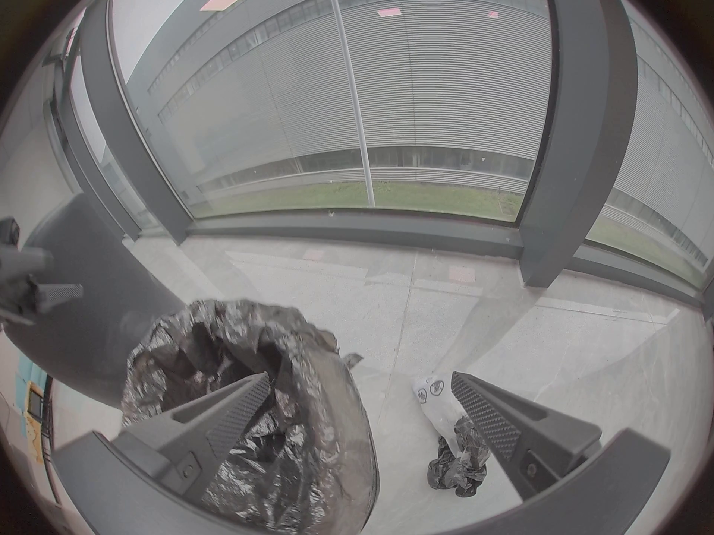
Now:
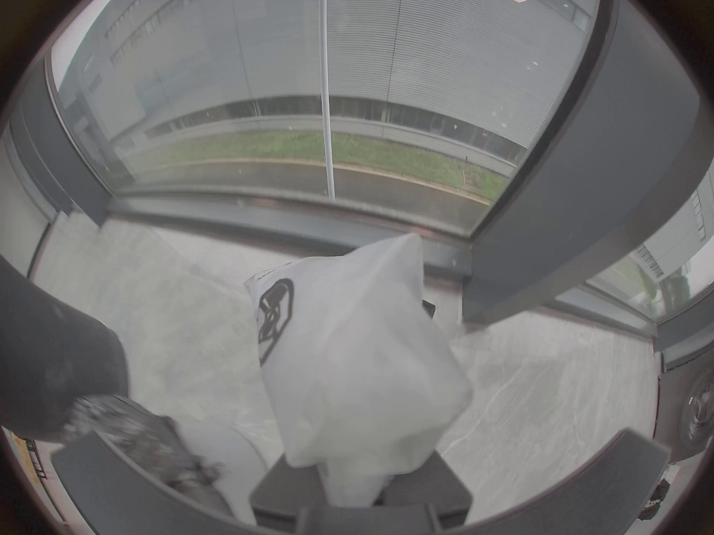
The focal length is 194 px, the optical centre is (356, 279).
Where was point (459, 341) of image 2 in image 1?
[525, 300]
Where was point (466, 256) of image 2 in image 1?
[516, 235]
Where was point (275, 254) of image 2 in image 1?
[364, 248]
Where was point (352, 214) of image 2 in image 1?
[423, 214]
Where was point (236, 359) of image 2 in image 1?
[336, 325]
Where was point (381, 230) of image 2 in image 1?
[447, 223]
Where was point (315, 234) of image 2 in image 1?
[398, 229]
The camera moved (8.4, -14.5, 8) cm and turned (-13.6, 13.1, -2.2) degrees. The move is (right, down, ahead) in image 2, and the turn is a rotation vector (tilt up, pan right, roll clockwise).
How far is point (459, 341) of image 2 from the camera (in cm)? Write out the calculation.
Same point in image 1: (525, 300)
Lens distortion: too large to triangulate
Estimated depth ≈ 32.6 cm
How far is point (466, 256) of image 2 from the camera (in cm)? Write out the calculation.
Same point in image 1: (516, 235)
Lens distortion: too large to triangulate
Estimated depth ≈ 34.1 cm
